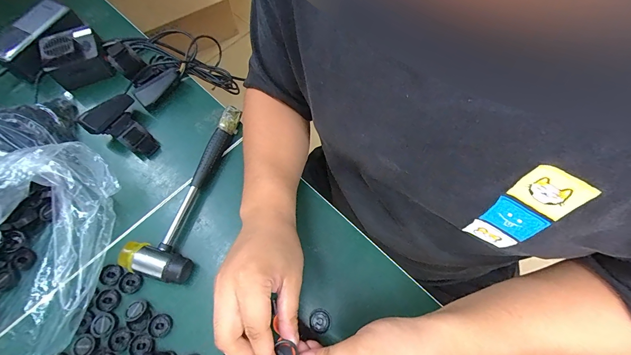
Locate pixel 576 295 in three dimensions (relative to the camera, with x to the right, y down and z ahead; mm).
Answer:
(228, 103, 261)

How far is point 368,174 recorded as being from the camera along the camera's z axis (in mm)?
330

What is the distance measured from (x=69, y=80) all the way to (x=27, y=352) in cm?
36.7

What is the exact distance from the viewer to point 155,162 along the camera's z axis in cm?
43.1

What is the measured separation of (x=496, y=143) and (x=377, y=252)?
0.229m

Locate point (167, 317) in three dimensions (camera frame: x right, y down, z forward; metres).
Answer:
(-0.175, 0.165, 0.353)

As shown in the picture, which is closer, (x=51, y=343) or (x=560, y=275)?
(x=560, y=275)

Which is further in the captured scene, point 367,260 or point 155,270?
point 367,260

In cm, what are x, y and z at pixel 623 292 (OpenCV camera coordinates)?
(25.6, 9.5, 24.9)

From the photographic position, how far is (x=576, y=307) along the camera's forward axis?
0.835 ft

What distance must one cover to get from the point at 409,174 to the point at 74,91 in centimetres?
51.9

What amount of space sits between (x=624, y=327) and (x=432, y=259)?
0.533 feet

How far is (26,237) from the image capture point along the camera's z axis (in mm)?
381

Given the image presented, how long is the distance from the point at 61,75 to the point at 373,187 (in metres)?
0.488

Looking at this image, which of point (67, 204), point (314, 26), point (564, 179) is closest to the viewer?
point (564, 179)

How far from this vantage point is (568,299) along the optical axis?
26.0 centimetres

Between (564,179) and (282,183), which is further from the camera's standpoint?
(282,183)

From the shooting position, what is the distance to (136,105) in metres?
0.434

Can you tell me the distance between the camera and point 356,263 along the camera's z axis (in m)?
0.386

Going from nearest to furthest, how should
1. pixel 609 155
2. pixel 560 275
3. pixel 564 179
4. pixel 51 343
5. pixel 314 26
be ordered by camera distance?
pixel 609 155
pixel 564 179
pixel 314 26
pixel 560 275
pixel 51 343

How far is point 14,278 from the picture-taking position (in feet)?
1.199

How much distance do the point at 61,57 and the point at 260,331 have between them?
47.8 centimetres

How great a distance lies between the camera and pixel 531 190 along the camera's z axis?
20.9 centimetres
